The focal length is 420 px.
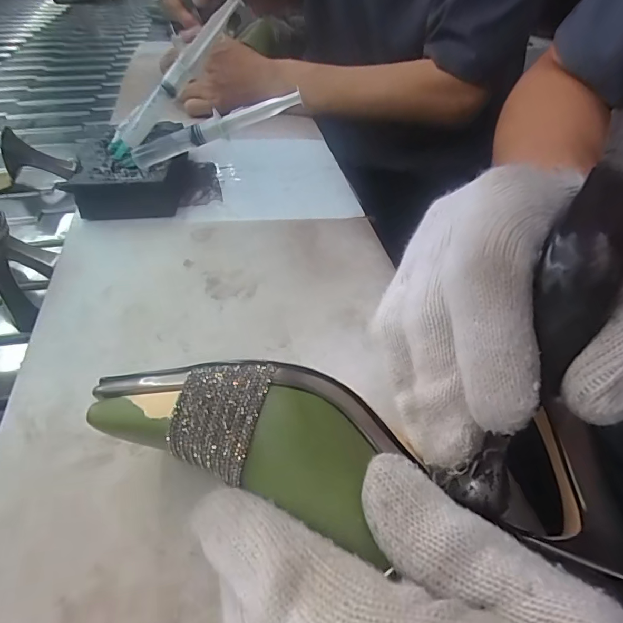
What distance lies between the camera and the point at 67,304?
284mm

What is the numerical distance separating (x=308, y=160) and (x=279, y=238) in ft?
0.485

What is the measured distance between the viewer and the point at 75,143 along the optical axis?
613 mm

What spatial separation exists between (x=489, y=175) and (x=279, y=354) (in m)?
0.150

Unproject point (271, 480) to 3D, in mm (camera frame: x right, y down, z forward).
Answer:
(-13, 55, 137)

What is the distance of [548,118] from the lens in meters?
0.279

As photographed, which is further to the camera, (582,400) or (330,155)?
(330,155)

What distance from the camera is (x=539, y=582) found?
0.342ft

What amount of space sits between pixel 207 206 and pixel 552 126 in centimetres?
27.2

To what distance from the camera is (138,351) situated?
0.831 feet

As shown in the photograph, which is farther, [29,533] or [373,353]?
[373,353]

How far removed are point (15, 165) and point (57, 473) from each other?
0.426m

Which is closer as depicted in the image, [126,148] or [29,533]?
[29,533]

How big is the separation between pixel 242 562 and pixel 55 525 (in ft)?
0.383

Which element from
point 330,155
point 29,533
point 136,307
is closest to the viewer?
point 29,533

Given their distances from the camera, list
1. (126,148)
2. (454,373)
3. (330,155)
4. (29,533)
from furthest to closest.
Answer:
(330,155) → (126,148) → (29,533) → (454,373)

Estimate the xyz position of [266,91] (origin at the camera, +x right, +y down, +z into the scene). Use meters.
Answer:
(-0.055, -0.273, 0.526)

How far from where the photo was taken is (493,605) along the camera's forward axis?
0.336ft

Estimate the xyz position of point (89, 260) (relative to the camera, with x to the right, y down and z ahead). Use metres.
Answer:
(-0.164, -0.038, 0.312)

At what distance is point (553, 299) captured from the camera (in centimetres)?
13.4

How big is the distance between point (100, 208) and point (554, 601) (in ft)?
1.242

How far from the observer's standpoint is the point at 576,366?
130 millimetres

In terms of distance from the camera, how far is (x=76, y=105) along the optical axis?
71.4cm
